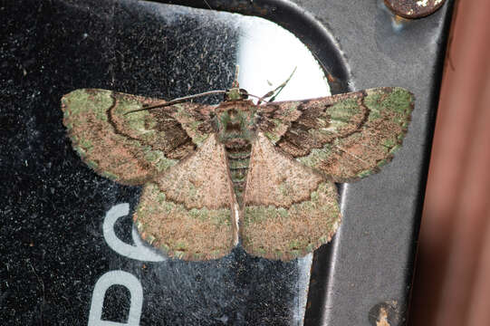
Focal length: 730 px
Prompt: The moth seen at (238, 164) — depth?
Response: 7.6 centimeters

